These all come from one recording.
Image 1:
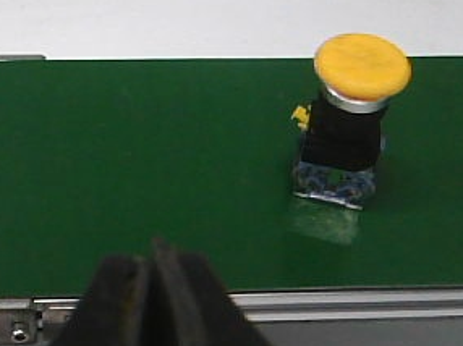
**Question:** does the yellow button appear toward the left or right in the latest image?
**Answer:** Right.

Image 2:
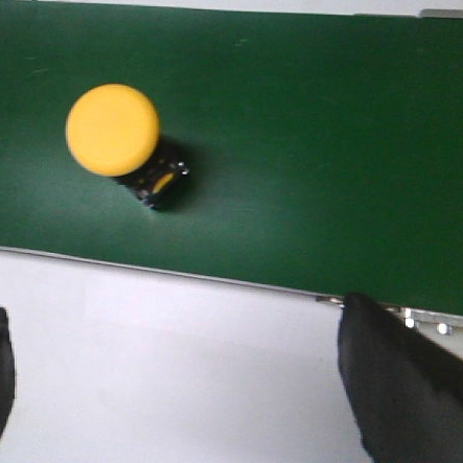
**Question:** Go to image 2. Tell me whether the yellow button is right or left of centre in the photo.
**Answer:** Left.

